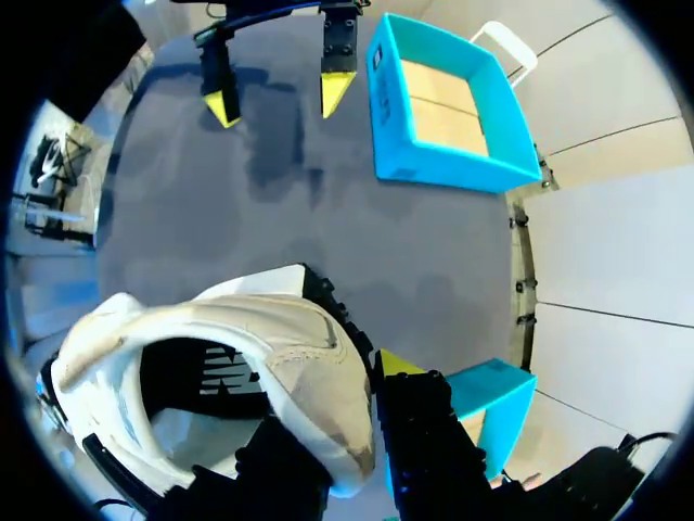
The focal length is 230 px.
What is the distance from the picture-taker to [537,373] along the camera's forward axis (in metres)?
1.383

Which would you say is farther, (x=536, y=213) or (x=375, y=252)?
(x=536, y=213)

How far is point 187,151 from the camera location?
29.4 cm

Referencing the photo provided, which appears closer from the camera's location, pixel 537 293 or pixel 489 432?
pixel 489 432

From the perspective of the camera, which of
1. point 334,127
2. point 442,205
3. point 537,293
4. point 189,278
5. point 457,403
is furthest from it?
point 537,293

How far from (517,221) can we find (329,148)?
1632 mm

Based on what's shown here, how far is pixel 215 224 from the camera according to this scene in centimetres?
31.9

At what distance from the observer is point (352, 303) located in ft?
1.244

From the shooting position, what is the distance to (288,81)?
0.336m

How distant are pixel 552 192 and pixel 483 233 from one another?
126.5 cm

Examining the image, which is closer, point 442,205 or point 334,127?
point 334,127

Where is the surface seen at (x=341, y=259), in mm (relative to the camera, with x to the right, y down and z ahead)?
(-34, -12, 373)

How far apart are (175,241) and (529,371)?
7.811 feet

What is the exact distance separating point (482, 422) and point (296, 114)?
2.858 feet

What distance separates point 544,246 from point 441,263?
56.67 inches

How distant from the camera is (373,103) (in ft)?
1.178

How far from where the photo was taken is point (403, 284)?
401 mm

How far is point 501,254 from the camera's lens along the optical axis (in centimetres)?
46.2

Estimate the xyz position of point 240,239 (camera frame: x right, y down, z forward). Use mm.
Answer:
(-197, -45, 331)

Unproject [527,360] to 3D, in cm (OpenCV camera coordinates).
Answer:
(147.6, 83.7, 151.8)

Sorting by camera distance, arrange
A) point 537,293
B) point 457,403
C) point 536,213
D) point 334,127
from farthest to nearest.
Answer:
point 537,293 > point 536,213 > point 334,127 > point 457,403

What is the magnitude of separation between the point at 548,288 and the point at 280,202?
5.933ft

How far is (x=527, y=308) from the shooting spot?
150.8cm
